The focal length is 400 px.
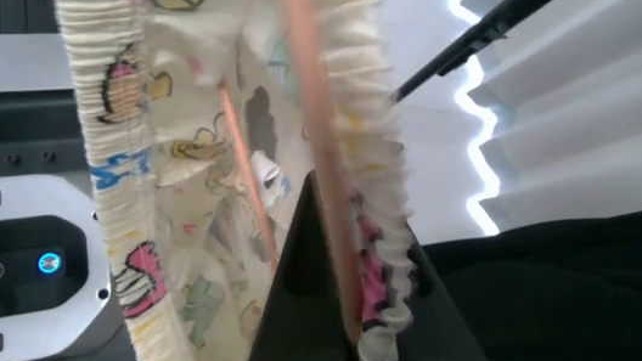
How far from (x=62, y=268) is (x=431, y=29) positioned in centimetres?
135.5

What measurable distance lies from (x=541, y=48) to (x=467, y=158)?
388mm

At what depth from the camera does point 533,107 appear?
4.114 ft

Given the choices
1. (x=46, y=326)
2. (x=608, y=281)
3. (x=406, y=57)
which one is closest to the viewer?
(x=46, y=326)

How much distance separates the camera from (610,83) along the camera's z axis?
3.400 ft

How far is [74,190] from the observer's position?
0.31 m

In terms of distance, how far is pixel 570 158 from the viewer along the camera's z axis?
44.87 inches

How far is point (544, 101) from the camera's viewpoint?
4.015 feet

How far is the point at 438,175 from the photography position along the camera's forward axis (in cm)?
125.9

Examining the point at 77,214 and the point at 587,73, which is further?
the point at 587,73

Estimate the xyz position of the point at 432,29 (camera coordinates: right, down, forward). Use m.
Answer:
(0.383, -0.521, 1.372)

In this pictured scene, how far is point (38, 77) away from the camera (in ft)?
0.98

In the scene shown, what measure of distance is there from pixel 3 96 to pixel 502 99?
1384 millimetres

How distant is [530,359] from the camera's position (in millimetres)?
390

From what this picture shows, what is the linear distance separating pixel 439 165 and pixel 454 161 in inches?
2.28

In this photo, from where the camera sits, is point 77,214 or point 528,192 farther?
point 528,192

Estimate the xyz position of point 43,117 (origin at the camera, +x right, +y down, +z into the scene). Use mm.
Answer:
(-226, -51, 308)

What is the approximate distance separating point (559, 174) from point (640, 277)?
914 millimetres

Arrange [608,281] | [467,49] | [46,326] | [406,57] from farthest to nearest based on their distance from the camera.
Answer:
[406,57]
[467,49]
[608,281]
[46,326]

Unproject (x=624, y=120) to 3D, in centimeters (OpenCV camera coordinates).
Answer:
(76.0, -14.9, 100.0)

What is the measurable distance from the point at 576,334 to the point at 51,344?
44.5 cm

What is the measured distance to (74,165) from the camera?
1.058ft

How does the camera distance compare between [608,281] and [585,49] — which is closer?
[608,281]
